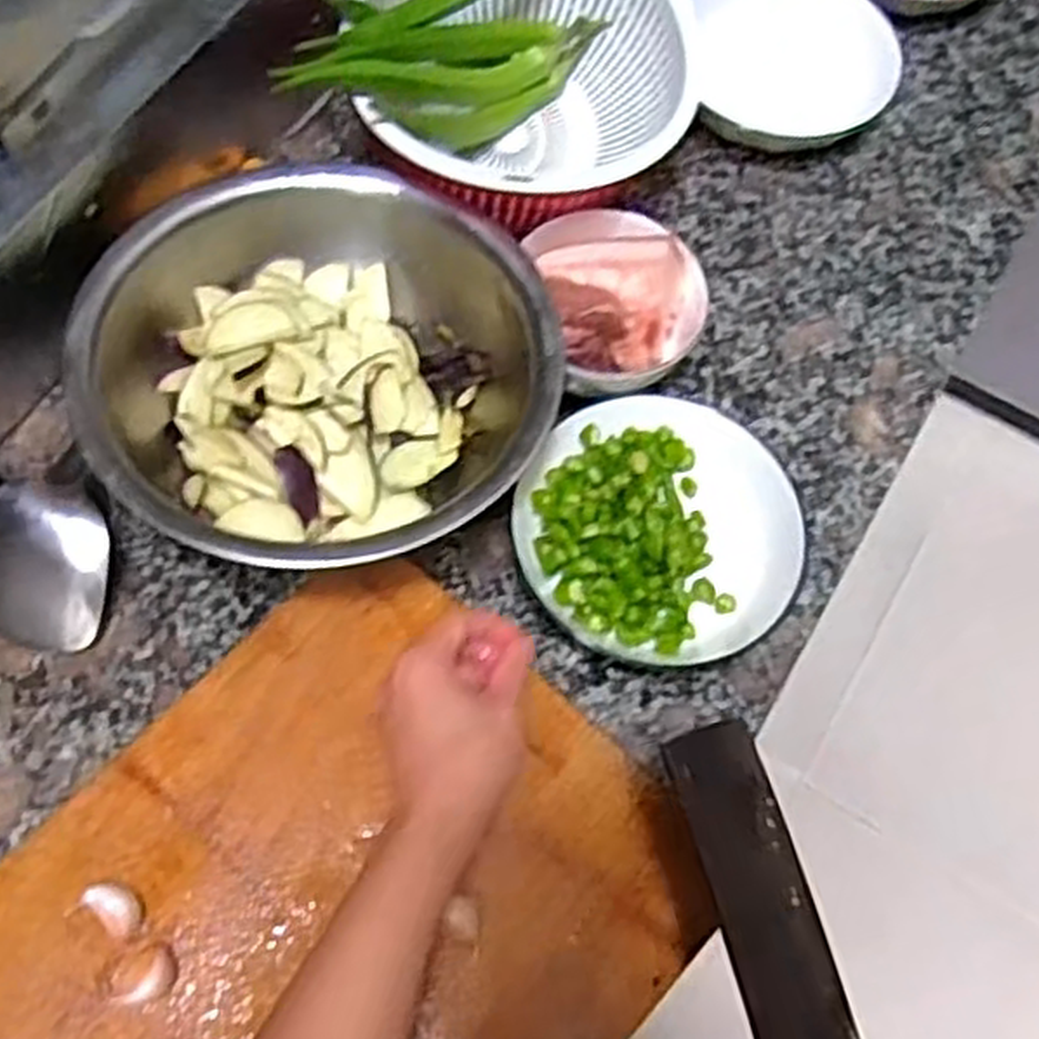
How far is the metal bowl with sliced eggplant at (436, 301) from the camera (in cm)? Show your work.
Edges: (62, 367), (563, 367)
True size ≈ 30.6 cm
Size in the image = 563 - 62 = 501 px
Focal length ≈ 1000 px
Depth = focal length · true size / size in the image = 1000 · 30.6 / 501 = 61.1 cm
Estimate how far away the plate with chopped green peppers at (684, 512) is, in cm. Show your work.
Edges: (510, 527), (806, 527)
True size ≈ 18.0 cm
Size in the image = 806 - 510 = 296 px
Depth = focal length · true size / size in the image = 1000 · 18.0 / 296 = 60.8 cm
